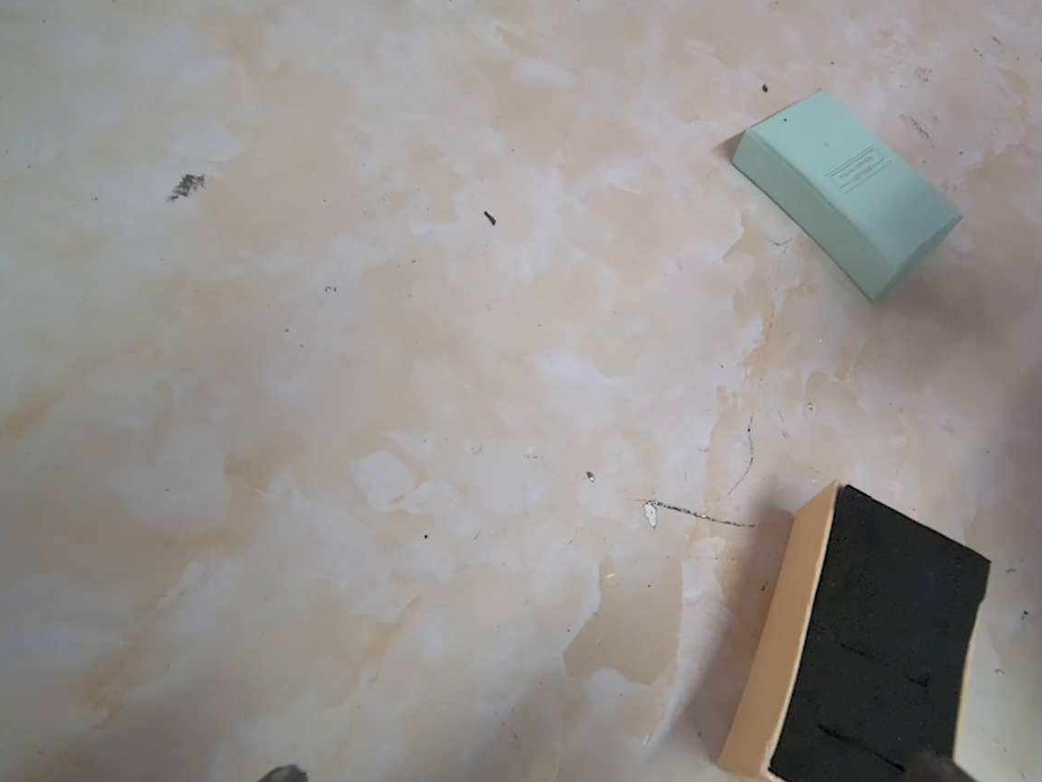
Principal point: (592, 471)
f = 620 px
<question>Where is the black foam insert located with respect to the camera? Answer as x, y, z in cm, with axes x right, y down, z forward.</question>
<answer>(6.6, 5.9, 15.1)</answer>
